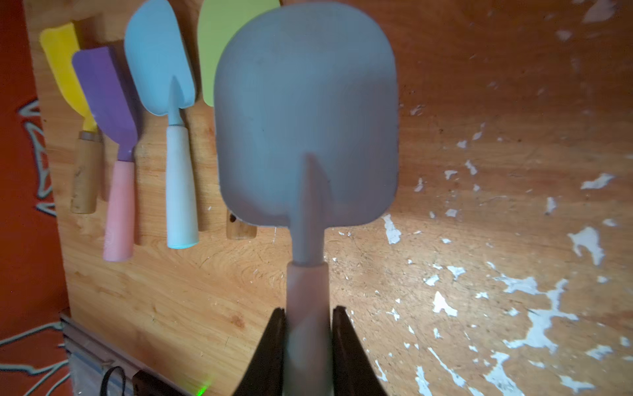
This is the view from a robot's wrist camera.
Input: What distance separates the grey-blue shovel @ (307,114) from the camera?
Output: 3.5 inches
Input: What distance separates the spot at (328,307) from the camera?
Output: 3.2 inches
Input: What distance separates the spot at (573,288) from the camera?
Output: 4.7 inches
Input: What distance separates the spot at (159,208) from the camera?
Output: 9.6 inches
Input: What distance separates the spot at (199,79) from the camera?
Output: 7.8 inches
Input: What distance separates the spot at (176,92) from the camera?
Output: 7.8 inches
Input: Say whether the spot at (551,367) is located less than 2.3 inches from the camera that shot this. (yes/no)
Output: no
